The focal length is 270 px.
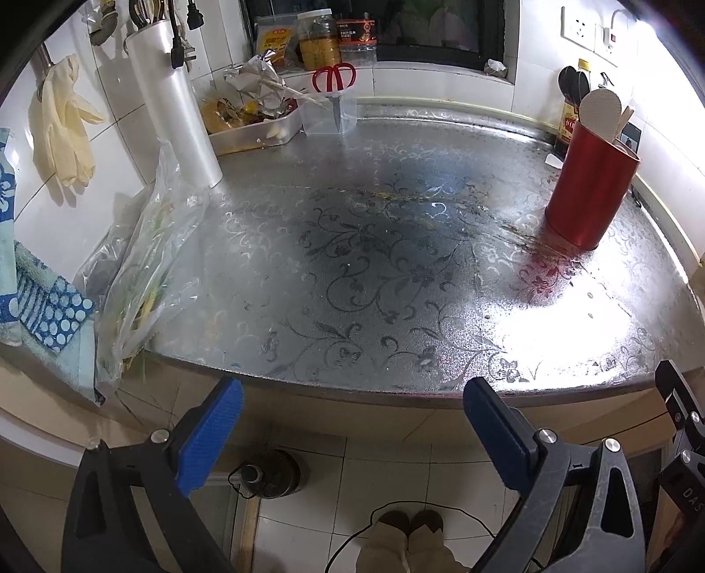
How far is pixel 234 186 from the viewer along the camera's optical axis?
1.230ft

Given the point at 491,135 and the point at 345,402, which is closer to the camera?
the point at 345,402

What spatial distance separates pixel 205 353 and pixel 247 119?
1.669 ft

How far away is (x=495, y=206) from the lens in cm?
29.4

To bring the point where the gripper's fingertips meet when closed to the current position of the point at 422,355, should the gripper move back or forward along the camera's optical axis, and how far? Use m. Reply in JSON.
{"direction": "forward", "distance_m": 0.069}

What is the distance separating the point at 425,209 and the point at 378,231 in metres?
0.069

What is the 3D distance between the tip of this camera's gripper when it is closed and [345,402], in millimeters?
83

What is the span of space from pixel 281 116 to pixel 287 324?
46.7cm

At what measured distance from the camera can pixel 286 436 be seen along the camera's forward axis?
89.1 cm

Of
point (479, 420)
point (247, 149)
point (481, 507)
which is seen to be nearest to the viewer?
point (479, 420)

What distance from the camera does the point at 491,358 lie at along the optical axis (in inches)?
7.54

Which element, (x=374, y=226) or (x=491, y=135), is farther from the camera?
(x=491, y=135)

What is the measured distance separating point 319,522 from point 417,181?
1.025 meters

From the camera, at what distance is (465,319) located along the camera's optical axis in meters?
0.213

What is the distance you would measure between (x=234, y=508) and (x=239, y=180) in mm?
945

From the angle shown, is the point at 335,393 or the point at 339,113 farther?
the point at 339,113

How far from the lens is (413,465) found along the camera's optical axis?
801mm

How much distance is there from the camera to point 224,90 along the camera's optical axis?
1.326 ft

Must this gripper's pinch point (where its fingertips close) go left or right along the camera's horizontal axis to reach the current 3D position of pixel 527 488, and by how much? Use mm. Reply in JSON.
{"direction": "right", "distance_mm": 48}

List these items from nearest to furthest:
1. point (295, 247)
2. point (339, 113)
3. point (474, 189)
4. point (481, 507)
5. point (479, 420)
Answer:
point (479, 420)
point (295, 247)
point (474, 189)
point (339, 113)
point (481, 507)

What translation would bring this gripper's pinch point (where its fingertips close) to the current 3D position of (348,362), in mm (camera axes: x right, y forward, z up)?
(-2, 72, -12)

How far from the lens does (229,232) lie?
307mm

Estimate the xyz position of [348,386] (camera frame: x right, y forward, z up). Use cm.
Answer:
(-0.2, 19.2, -6.2)

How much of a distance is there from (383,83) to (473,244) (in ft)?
1.421

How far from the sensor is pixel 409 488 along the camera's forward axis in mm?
757

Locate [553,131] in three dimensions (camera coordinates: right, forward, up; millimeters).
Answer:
(471, 400, 398)

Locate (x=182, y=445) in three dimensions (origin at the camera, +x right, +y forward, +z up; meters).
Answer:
(-0.051, 0.061, -0.043)
